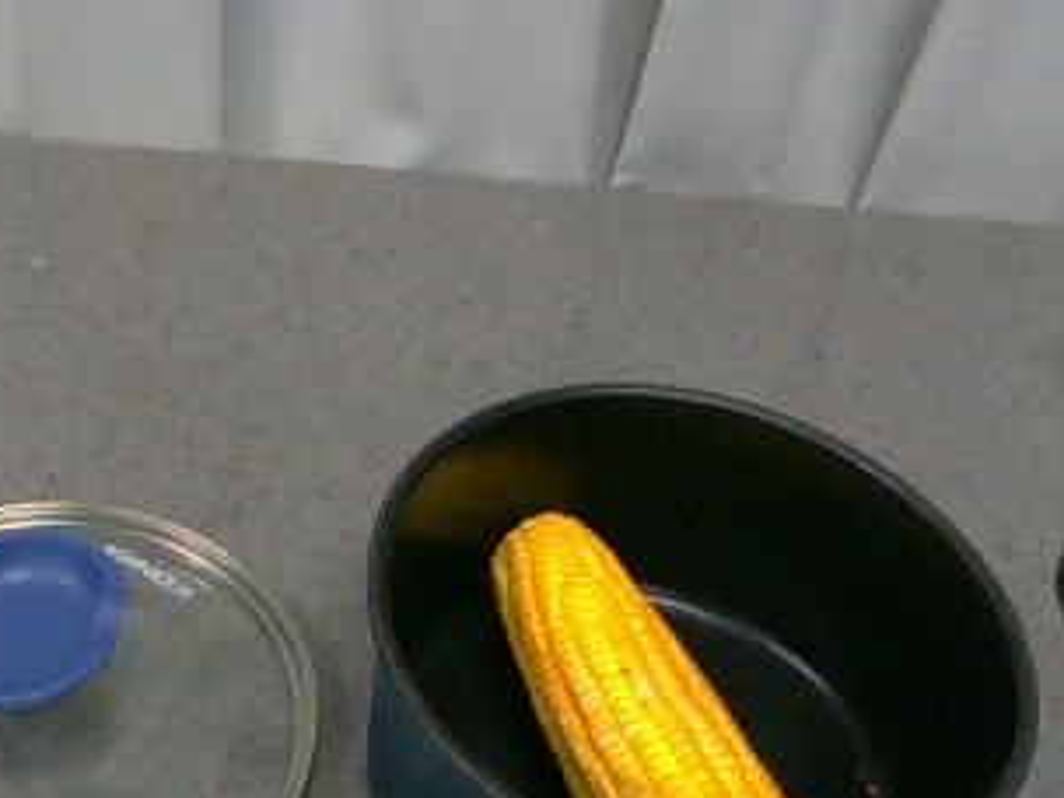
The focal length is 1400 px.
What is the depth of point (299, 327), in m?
0.598
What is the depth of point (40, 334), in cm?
58.3
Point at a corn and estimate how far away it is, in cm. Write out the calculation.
Location: (670, 782)
Edges: (564, 772), (705, 681)
Apparent size = √((705 - 564)² + (772 - 681)²) = 168 px
Physical size ≈ 4.4 cm
Depth = focal length · physical size / apparent size = 1400 · 4.4 / 168 = 36.7 cm
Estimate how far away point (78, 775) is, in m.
0.402
